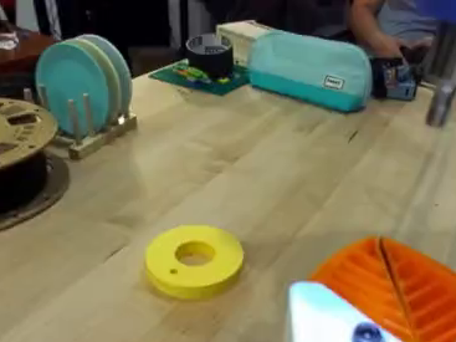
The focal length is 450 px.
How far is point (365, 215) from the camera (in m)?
0.51
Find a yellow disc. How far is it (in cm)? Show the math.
Location: (193, 254)
Endpoints: (145, 262), (242, 262)
Apparent size = 242 - 145 = 97 px
Real size ≈ 8.6 cm
Distance = focal length · real size / apparent size = 450 · 8.6 / 97 = 39.9 cm
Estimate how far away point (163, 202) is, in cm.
50.9
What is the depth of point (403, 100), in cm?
83.1
